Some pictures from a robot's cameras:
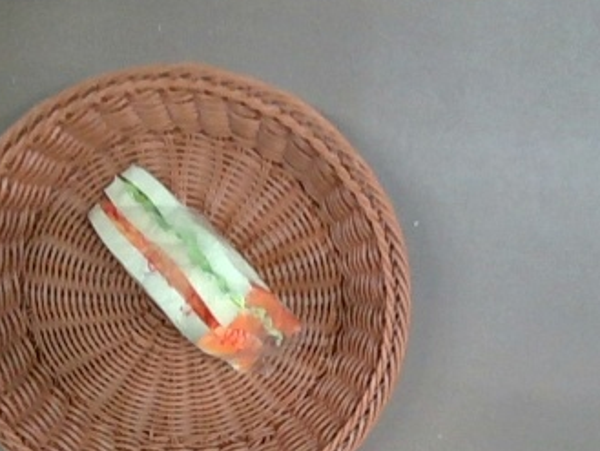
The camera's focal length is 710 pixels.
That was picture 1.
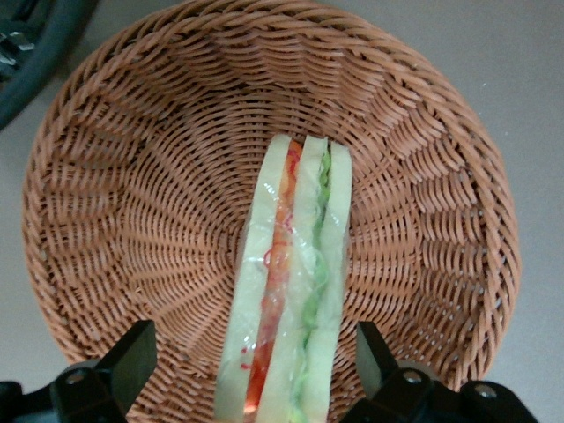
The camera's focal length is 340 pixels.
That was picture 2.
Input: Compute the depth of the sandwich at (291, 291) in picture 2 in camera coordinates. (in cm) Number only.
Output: 14.9
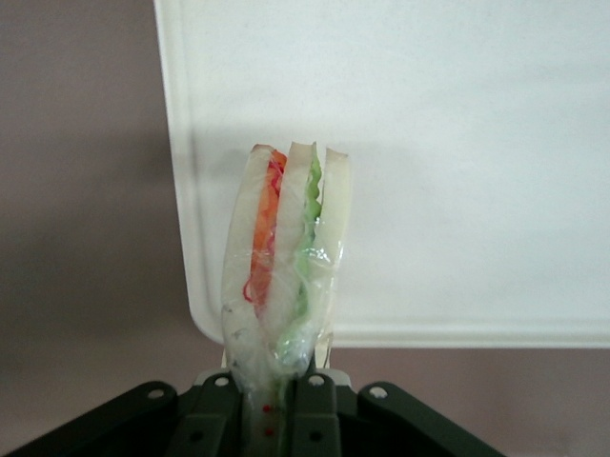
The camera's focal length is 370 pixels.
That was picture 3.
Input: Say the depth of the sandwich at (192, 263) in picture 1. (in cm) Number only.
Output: 38.4
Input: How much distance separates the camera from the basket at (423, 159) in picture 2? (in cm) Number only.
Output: 19.1
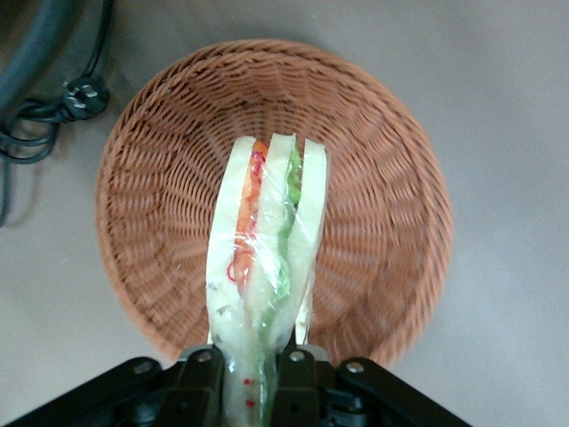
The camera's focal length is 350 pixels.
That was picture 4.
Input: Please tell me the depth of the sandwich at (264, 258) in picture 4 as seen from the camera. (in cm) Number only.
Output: 13.2
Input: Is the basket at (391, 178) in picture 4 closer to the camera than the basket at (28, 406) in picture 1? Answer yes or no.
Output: Yes
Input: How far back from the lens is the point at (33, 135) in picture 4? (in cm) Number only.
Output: 36.0
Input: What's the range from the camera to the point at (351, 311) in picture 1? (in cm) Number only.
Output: 47.5
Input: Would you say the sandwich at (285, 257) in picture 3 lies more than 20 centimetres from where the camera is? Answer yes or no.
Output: No
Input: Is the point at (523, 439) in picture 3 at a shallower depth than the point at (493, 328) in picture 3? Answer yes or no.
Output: No
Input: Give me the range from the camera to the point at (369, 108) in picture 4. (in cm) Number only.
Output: 24.1
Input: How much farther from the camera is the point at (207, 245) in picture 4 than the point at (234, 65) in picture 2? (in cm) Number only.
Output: 13.2
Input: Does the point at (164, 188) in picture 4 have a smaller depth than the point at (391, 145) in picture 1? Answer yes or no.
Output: Yes
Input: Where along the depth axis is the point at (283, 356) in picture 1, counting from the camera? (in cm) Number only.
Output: 48.2
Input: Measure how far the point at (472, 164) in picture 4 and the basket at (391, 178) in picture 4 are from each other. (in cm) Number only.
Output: 7.0
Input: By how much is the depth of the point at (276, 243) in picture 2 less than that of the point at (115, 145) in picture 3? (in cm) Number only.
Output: 8.0
